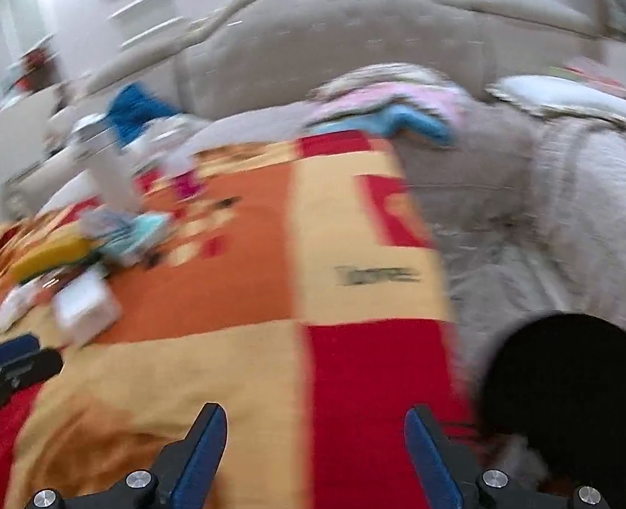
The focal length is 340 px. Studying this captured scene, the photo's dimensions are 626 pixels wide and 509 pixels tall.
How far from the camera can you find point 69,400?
0.219 metres

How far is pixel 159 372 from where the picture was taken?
227 mm

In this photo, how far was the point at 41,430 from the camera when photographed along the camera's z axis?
0.637ft

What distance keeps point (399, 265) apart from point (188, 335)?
17.9 cm

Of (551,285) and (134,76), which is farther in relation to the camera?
(134,76)

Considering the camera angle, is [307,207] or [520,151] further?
[520,151]

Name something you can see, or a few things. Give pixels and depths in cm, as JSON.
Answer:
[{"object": "red-and-orange blanket", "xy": [253, 374], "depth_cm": 20.7}]

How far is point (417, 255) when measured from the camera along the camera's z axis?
28.7 centimetres

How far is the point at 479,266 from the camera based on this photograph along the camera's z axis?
3.237 ft

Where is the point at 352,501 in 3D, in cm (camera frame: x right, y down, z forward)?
(2.0, 11.7, 13.4)

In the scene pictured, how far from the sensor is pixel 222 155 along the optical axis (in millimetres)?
624

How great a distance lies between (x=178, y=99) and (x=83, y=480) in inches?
74.42

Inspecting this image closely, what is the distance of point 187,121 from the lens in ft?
4.438

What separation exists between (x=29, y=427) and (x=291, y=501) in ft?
0.820

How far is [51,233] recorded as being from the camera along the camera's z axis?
572 millimetres

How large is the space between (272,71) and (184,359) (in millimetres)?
1545

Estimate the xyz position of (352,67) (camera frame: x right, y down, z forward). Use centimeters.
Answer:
(17.3, -86.2, 139.4)

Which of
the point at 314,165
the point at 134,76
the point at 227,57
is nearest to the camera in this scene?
the point at 314,165
